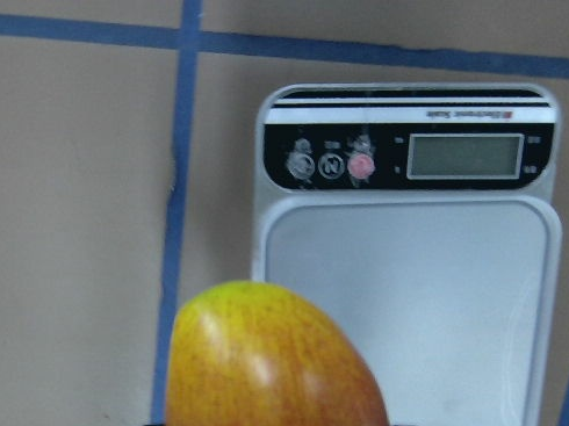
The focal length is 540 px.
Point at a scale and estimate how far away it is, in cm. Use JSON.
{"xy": [405, 215], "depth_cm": 27.8}
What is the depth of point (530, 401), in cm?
30.2
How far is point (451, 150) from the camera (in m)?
0.27
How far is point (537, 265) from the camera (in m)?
0.28
